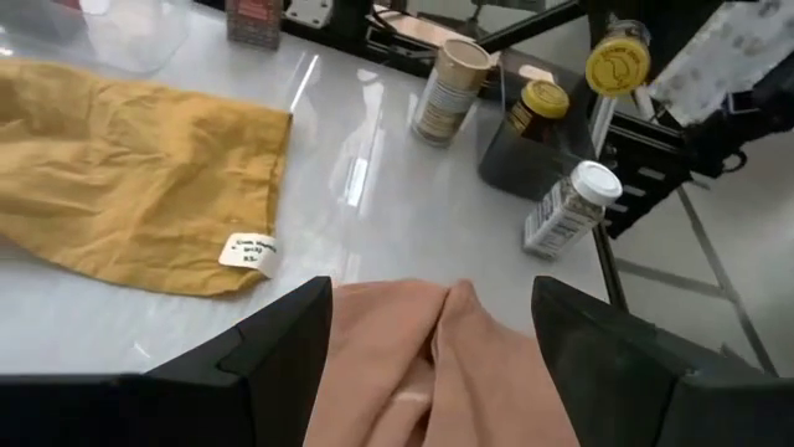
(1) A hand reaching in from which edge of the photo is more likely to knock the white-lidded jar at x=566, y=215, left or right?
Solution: right
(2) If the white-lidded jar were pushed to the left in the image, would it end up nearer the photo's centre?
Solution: yes
